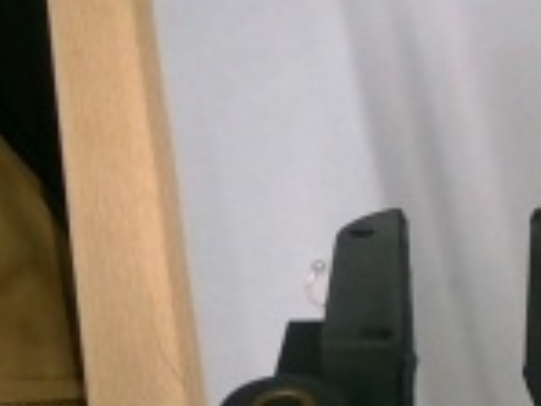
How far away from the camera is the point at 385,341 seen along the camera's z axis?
7.4 centimetres

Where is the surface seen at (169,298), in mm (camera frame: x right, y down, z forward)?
(-29, 29, 245)

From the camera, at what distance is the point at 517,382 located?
8.17 inches

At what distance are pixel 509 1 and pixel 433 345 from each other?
107mm

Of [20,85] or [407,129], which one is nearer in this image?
[407,129]

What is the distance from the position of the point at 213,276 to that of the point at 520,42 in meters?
0.114

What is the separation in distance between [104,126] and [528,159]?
13.2cm

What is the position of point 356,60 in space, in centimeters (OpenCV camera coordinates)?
(2.6, -4.3, 23.8)

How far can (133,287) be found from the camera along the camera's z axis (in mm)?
248

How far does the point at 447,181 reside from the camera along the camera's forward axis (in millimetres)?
224

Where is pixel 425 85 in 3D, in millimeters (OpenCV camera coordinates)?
(46, -35, 232)

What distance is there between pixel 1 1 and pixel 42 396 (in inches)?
7.85

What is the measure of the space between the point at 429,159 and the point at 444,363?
0.192ft

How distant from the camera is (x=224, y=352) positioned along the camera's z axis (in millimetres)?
222

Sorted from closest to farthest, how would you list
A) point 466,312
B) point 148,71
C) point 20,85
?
point 466,312
point 148,71
point 20,85

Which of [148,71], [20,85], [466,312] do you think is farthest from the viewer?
[20,85]

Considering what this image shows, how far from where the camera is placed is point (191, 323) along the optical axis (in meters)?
0.226

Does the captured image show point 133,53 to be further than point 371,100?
Yes

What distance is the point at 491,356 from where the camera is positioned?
0.689ft

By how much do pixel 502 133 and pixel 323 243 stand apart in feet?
0.201

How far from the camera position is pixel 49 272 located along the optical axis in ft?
0.886

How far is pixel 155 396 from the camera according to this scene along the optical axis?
0.239 m

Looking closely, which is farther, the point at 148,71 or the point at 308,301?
the point at 148,71
